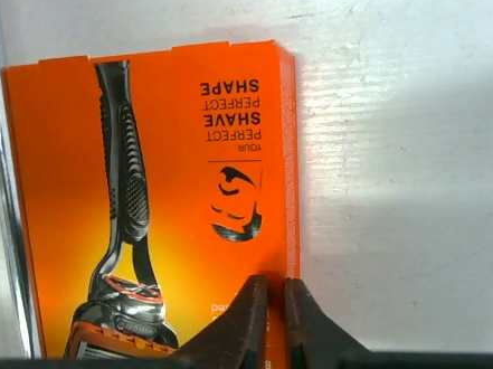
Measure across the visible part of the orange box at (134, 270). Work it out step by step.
Actual size ≈ 10.0 cm
Edge pixels: (32, 273), (298, 266)
Size in the image = √((298 - 32)² + (273 - 266)²) = 266 px
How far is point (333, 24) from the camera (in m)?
0.148
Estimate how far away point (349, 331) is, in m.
0.168
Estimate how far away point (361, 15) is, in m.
0.145
